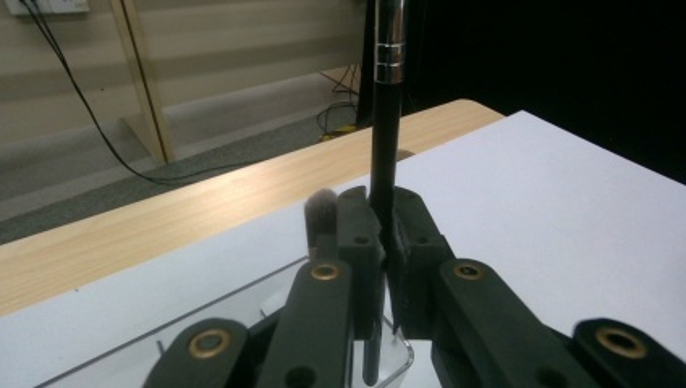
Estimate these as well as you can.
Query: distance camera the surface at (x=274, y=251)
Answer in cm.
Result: Around 28.8 cm.
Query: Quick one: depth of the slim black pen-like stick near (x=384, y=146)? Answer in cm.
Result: Around 8.6 cm.
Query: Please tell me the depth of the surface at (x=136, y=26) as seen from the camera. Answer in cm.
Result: Around 109.3 cm.
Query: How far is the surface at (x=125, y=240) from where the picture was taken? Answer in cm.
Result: Around 30.8 cm.
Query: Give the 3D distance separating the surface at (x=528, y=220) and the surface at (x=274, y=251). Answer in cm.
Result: Around 25.2 cm.
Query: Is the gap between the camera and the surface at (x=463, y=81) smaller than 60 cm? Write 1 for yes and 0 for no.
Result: 0
